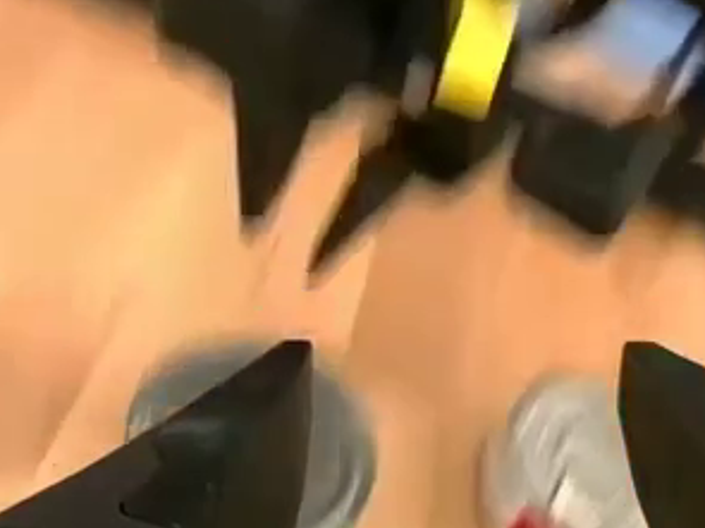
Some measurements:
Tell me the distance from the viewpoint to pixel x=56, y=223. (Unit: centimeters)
around 33.4 centimeters
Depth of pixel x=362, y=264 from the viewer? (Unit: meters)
around 0.374 meters
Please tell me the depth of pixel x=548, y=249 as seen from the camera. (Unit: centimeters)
around 42.5 centimeters
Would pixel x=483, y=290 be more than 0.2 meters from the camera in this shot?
yes
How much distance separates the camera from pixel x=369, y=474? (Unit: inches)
around 10.3 inches
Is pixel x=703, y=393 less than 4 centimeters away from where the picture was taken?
no
